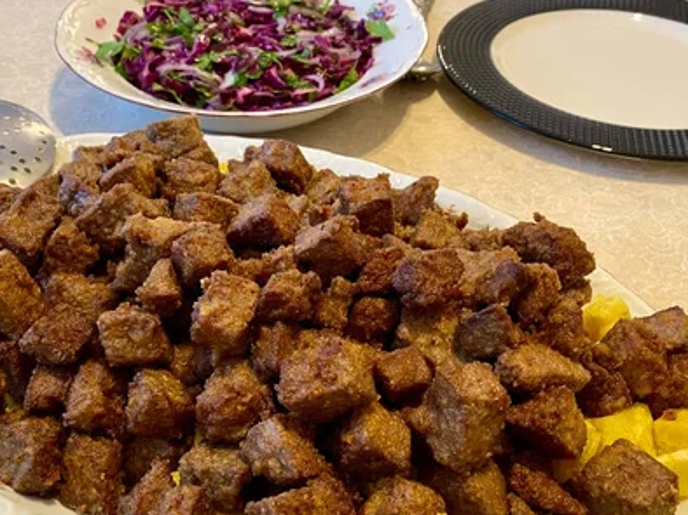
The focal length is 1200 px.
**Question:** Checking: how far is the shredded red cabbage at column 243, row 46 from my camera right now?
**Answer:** About 31.9 inches.

